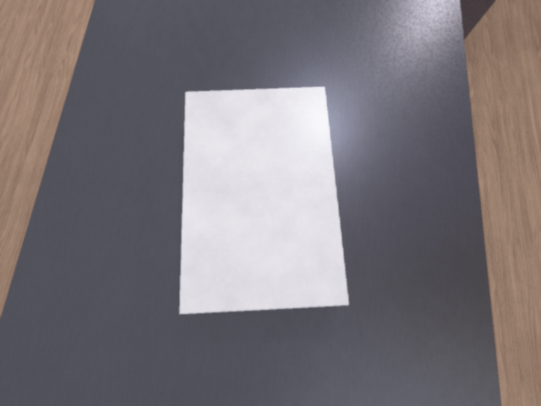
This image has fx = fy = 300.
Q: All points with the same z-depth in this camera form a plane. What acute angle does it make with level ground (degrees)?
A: 15
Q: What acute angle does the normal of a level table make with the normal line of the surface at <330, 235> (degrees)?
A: 0
